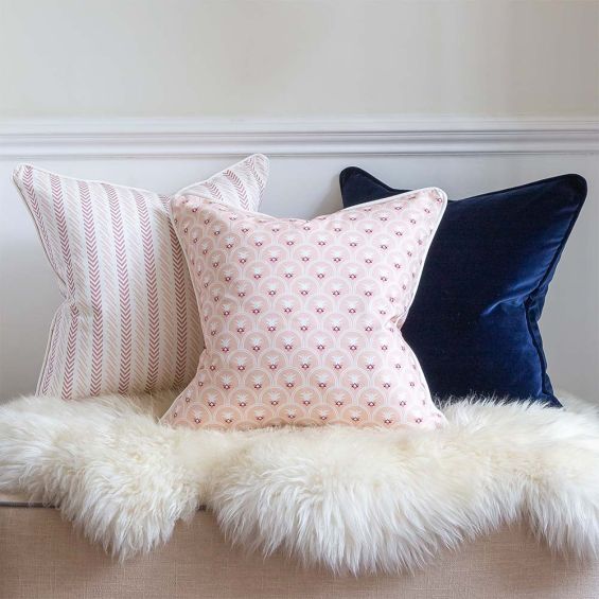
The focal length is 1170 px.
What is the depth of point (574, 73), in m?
2.480
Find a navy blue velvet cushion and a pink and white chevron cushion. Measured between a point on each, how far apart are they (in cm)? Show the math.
Navy blue velvet cushion: at (486, 285), depth ≈ 214.2 cm
Pink and white chevron cushion: at (307, 314), depth ≈ 196.1 cm
Gap across the image ≈ 33.2 cm
Depth gap = 214.2 - 196.1 = 18.1 cm
Total distance = √(gap across the image² + depth gap²) = √(33.2² + 18.1²) = 37.8 cm
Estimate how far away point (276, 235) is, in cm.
202.1
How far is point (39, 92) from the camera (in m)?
2.483
